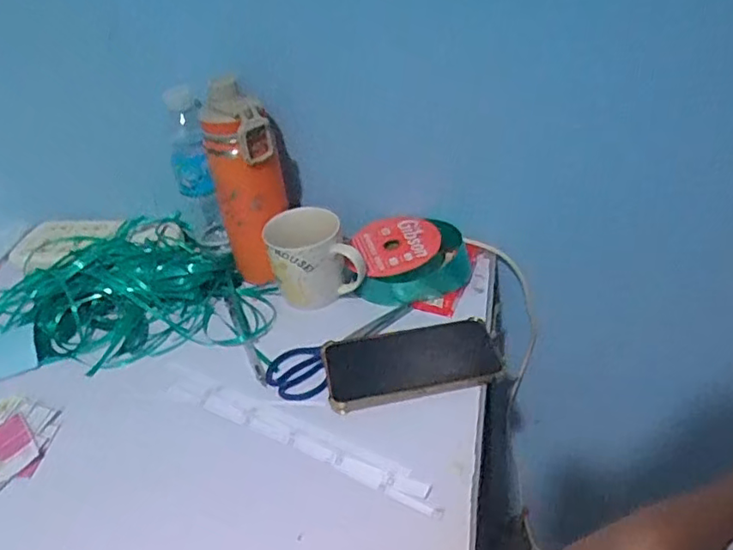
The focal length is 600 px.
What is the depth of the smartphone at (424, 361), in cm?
57.3
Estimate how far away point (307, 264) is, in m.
0.620
